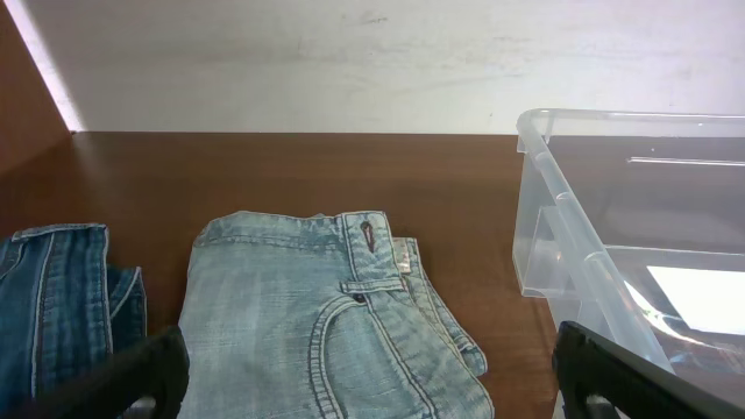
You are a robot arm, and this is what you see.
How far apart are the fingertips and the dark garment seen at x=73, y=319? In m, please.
0.255 m
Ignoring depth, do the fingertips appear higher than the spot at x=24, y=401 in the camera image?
yes
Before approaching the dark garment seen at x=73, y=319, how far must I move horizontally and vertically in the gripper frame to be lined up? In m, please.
0.200 m to the left / 0.103 m down
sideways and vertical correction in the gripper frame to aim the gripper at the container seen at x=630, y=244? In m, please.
0.250 m to the right / 0.118 m down
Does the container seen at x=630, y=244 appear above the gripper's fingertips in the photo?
yes
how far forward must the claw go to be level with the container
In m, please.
0.243 m
